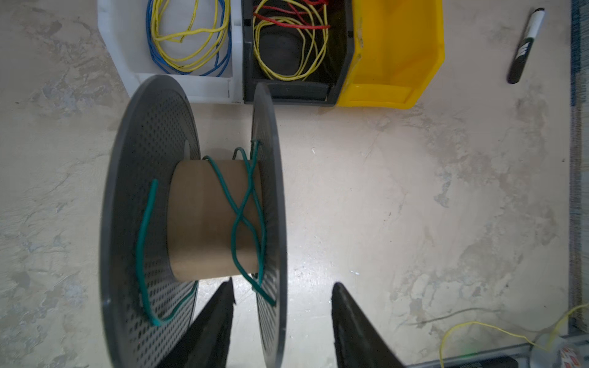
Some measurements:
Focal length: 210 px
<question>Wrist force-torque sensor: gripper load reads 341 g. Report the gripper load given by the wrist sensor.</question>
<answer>341 g</answer>
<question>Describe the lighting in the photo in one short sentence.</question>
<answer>The lighting is rather dim, with a soft glare on the pale surface.</answer>
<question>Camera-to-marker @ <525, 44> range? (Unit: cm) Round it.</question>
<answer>37</answer>
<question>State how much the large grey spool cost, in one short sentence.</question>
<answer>The photo can't tell me what the spool cost.</answer>
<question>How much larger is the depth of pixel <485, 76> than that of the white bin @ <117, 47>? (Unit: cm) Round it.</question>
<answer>18</answer>
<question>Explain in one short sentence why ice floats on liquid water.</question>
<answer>Ice floats because it is less dense than liquid water.</answer>
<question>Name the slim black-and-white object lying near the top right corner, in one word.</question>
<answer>Marker</answer>
